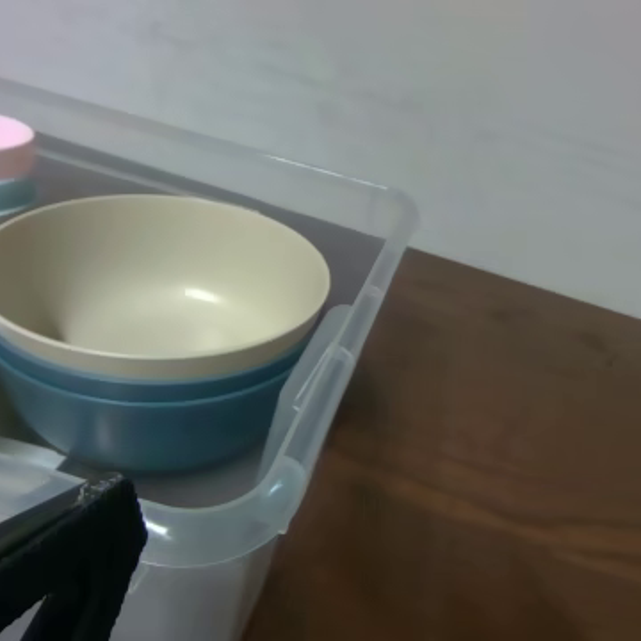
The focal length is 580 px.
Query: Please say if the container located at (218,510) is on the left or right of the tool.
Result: Left
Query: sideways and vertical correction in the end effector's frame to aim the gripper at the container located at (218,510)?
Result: Left: 44 millimetres, down: 24 millimetres
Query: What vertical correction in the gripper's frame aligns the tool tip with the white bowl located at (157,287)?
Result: Down: 62 millimetres
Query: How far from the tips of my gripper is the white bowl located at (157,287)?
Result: 316 millimetres
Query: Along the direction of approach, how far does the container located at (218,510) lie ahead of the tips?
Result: 30 millimetres
